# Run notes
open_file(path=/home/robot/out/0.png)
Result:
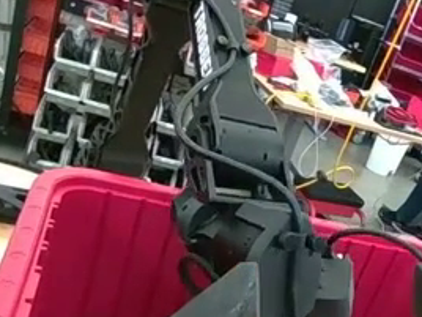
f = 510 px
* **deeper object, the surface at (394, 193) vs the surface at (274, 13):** surface at (394, 193)
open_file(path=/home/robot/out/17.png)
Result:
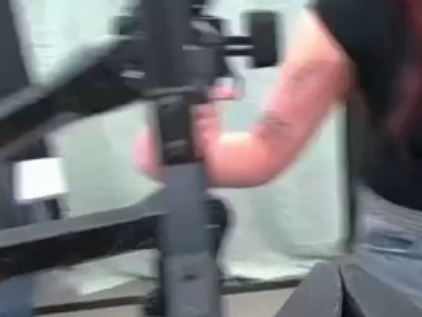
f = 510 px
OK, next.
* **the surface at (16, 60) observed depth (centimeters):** 224
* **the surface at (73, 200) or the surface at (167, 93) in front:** surface at (167, 93)
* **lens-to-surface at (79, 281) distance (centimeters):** 246
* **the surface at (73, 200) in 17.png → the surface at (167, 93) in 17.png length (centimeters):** 217
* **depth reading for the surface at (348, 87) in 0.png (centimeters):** 294
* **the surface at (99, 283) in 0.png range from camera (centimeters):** 52
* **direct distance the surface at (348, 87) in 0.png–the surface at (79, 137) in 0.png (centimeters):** 152
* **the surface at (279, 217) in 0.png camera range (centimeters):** 35
